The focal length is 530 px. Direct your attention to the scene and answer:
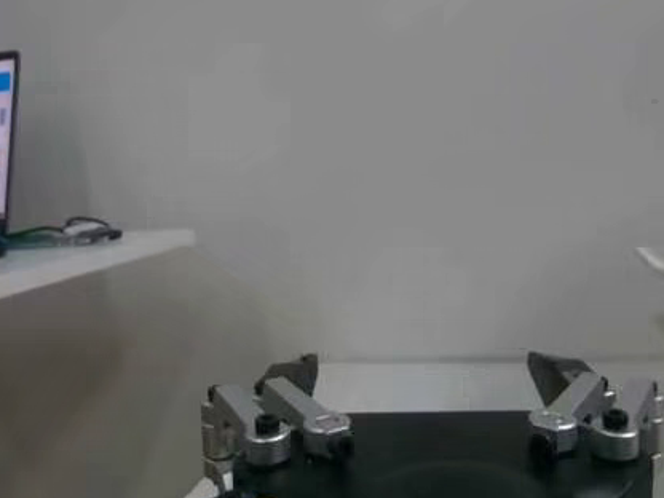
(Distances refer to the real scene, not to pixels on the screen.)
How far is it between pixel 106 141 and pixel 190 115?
14.7 cm

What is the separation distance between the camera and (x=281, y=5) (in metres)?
0.71

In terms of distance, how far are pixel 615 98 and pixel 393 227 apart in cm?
32.3

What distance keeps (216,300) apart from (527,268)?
45.3 cm

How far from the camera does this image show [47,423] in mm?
938

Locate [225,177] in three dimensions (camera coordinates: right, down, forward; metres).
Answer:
(-0.149, -0.102, 0.773)

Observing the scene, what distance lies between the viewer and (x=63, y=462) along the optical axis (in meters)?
0.94

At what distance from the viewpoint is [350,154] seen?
2.334 ft

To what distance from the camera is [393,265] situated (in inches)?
28.31

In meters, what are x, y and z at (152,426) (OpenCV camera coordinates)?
(-0.283, 0.283, 0.879)

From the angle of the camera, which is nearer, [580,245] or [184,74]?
[580,245]

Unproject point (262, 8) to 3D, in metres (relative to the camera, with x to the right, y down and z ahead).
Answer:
(-0.092, -0.324, 0.716)

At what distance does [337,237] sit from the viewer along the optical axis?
736 mm

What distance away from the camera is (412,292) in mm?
717

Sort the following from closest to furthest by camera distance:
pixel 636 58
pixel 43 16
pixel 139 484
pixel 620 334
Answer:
1. pixel 636 58
2. pixel 620 334
3. pixel 43 16
4. pixel 139 484

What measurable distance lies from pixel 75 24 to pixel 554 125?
698 mm

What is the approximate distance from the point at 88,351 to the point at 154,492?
25.2 centimetres

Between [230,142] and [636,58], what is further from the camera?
[230,142]

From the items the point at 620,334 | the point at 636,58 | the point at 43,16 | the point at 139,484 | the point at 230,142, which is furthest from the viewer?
the point at 139,484

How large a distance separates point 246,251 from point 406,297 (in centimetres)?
24.2

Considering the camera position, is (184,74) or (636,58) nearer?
(636,58)

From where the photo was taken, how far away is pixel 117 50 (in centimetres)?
79.4

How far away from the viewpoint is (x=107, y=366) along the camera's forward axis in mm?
885
